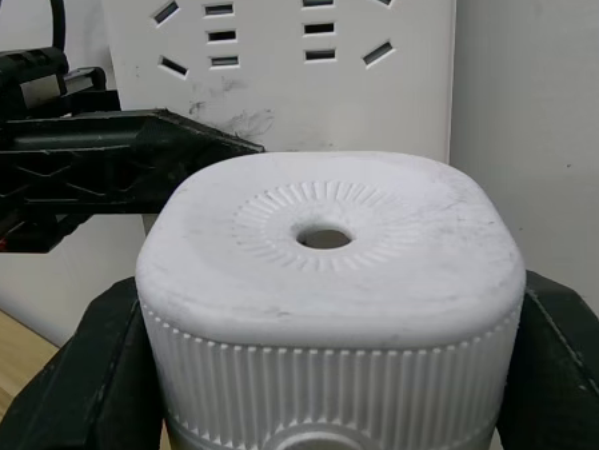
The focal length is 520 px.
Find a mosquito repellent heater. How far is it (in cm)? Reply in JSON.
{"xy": [327, 305], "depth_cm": 6.4}
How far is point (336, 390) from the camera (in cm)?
6.4
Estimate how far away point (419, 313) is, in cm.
6.3
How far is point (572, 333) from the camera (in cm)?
6.9
